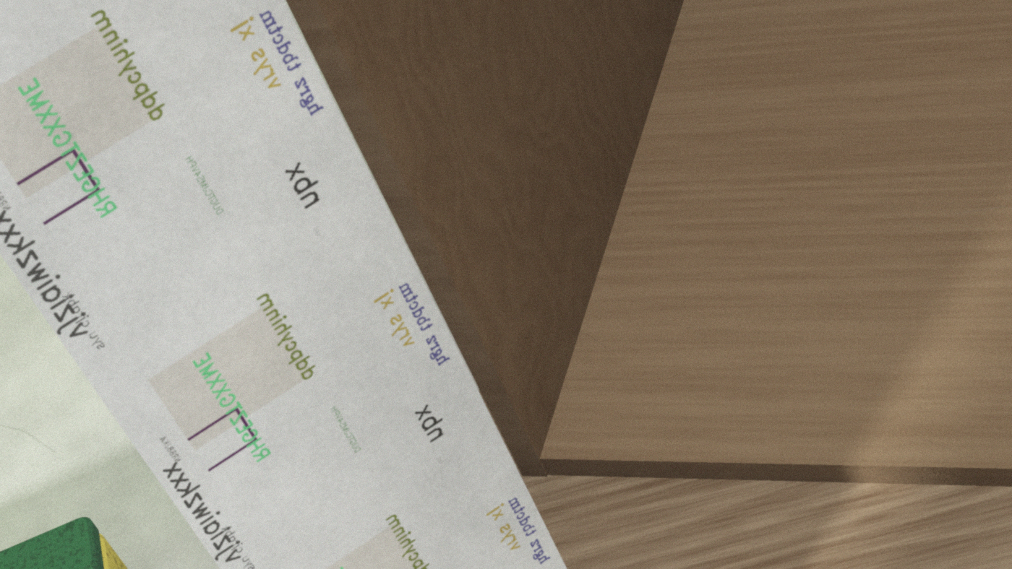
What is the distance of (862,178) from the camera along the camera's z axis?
54.0cm

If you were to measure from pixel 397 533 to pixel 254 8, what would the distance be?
0.360 ft

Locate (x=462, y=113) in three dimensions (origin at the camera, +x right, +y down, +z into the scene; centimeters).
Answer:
(-1.0, -4.0, 46.8)

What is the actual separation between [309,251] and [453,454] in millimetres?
56

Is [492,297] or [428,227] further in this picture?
[492,297]

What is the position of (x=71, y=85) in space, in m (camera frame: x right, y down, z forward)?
(-0.060, -0.028, 0.280)

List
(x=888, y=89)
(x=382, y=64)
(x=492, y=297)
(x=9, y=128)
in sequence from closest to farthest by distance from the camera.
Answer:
(x=9, y=128) → (x=382, y=64) → (x=492, y=297) → (x=888, y=89)

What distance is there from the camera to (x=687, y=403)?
50.5 centimetres

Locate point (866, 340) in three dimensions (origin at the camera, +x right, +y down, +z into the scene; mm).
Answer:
(89, 14, 501)

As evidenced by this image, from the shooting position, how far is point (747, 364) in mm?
508

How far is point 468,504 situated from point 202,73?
0.353ft

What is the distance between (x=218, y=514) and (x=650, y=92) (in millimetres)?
285

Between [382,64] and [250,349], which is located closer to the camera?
[250,349]

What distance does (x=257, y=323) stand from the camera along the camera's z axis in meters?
0.32

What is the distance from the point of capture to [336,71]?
1.377ft

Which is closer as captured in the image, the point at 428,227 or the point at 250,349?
the point at 250,349

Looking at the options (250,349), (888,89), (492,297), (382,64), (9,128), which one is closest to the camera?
(9,128)

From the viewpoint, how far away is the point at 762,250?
0.53 meters

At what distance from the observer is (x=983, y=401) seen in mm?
476

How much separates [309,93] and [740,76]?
30.3cm

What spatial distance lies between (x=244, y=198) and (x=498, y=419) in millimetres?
204

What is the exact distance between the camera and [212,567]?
52.7 centimetres

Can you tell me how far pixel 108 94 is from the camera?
283mm
